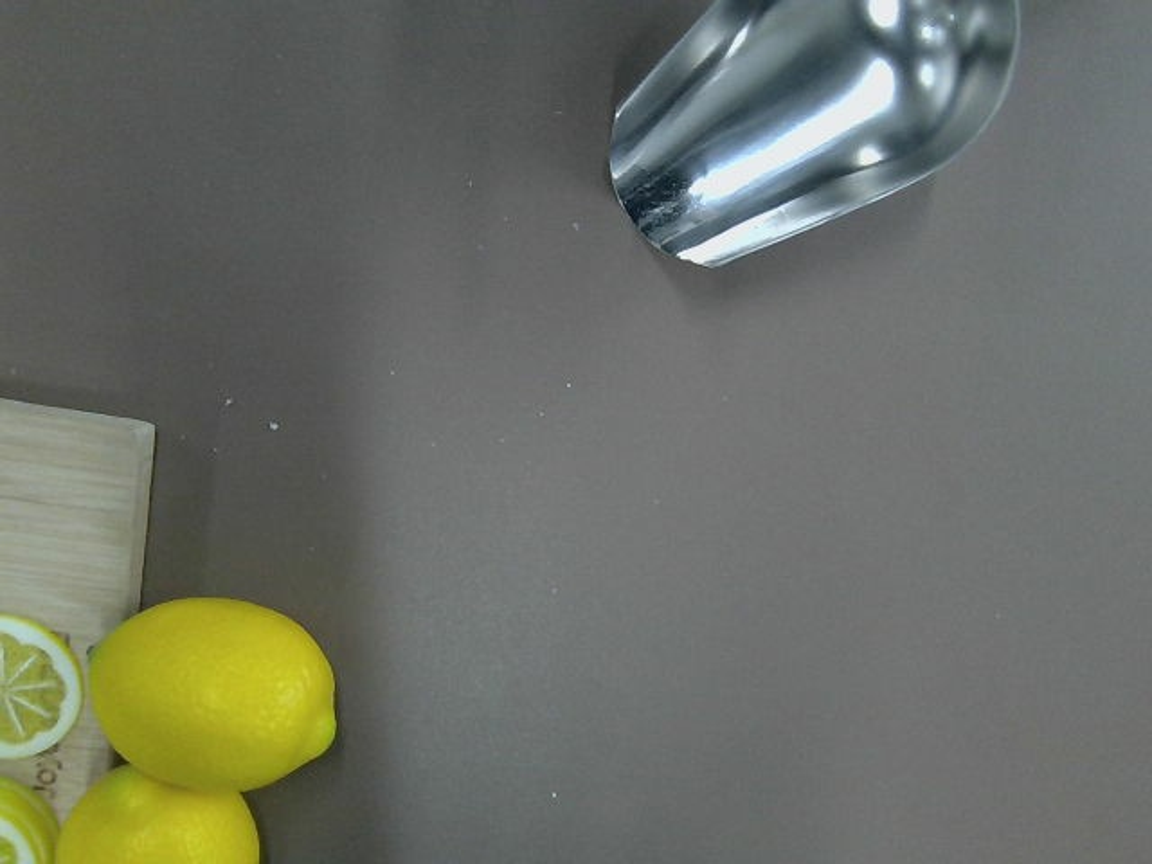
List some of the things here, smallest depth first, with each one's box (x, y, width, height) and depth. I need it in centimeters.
yellow lemon: [90, 598, 247, 192]; 29.2 cm
yellow lemon: [56, 765, 203, 99]; 29.9 cm
metal scoop: [610, 0, 409, 266]; 31.0 cm
wooden cutting board: [0, 400, 155, 419]; 31.7 cm
lemon slice: [0, 614, 83, 146]; 32.1 cm
lemon slice: [0, 776, 59, 86]; 32.2 cm

